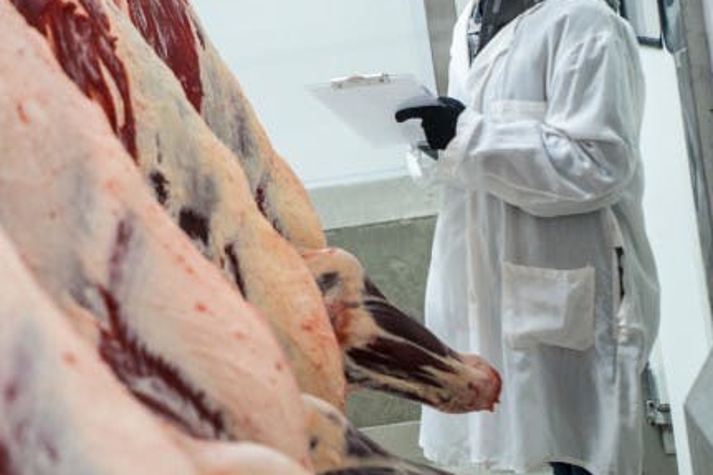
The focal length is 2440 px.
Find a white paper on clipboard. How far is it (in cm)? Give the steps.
Position in the image: (376, 106)
Endpoints: (310, 86), (422, 128)
Size in pixels = sqrt((422 - 310)^2 + (128 - 86)^2) = 120 px
True size ≈ 23.8 cm
Depth = focal length * true size / size in pixels = 2440 * 23.8 / 120 = 483.9 cm
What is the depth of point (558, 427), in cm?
499.5
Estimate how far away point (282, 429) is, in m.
2.833
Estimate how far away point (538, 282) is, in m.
4.978
